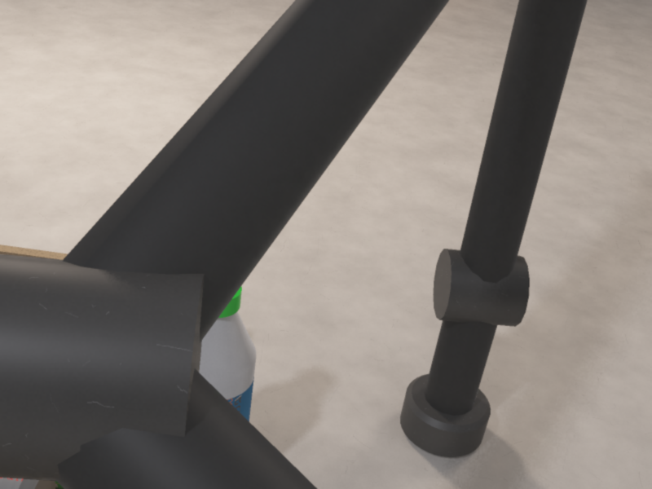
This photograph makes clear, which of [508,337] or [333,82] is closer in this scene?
[333,82]

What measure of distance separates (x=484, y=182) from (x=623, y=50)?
1324 millimetres

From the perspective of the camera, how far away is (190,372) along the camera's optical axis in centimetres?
18.2

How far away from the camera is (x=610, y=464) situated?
68.5 cm

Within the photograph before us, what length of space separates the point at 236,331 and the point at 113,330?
35.2 cm

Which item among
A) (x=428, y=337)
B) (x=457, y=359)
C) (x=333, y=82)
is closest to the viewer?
(x=333, y=82)

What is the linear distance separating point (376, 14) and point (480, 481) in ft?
1.574

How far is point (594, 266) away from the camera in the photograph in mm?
956

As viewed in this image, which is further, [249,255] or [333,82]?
[333,82]

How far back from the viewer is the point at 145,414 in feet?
0.593

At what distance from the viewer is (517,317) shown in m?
0.603

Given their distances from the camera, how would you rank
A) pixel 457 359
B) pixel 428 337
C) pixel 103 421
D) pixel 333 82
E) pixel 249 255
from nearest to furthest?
pixel 103 421 → pixel 249 255 → pixel 333 82 → pixel 457 359 → pixel 428 337

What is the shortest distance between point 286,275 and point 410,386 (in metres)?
0.222

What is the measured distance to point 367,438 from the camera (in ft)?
2.208

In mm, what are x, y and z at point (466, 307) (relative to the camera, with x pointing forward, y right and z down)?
(595, 100, 45)

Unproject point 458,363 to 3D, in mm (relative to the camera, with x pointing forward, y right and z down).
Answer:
(632, 100, 90)

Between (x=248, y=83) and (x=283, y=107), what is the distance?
0.013 meters

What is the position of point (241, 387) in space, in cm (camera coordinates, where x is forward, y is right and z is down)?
(54.5, -5.5, 9.3)

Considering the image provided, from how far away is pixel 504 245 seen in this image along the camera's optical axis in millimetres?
579

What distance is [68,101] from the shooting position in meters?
1.153

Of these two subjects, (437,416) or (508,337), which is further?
(508,337)

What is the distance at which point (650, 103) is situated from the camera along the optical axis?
147.0cm

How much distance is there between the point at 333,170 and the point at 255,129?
85.5 centimetres
